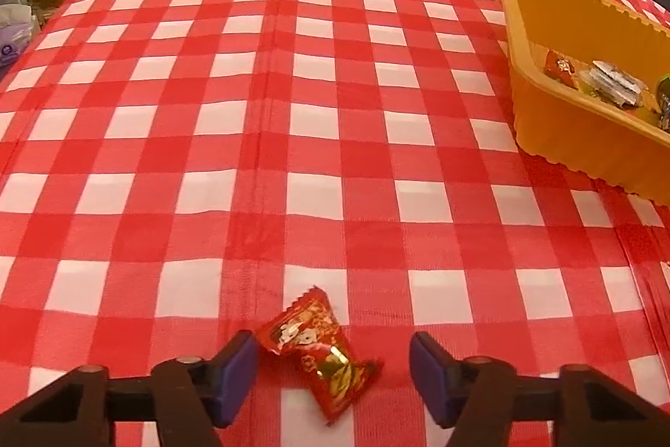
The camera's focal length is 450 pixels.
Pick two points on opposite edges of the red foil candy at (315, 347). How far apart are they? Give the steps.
True size ≈ 4.4 cm
Edge pixels: (286, 310), (356, 399)
Size in the image = √((356 - 286)² + (399 - 310)²) = 113 px
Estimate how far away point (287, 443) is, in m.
0.155
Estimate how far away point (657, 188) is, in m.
0.237
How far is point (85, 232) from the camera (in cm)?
19.7
